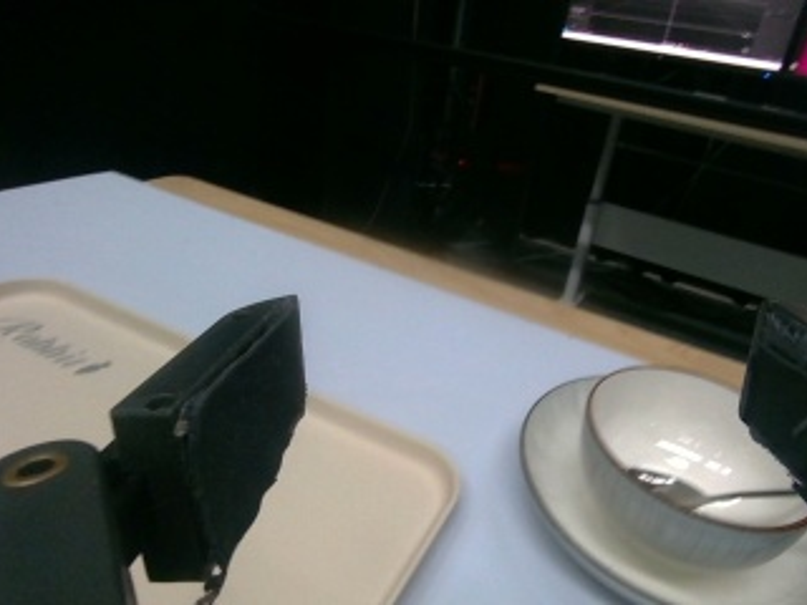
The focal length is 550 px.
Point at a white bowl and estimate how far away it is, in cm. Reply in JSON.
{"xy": [664, 424], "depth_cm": 31.8}
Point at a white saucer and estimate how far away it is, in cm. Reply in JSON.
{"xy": [805, 576], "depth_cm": 27.4}
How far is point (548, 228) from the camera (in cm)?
227.3
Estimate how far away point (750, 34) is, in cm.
166.5
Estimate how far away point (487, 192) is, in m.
2.257
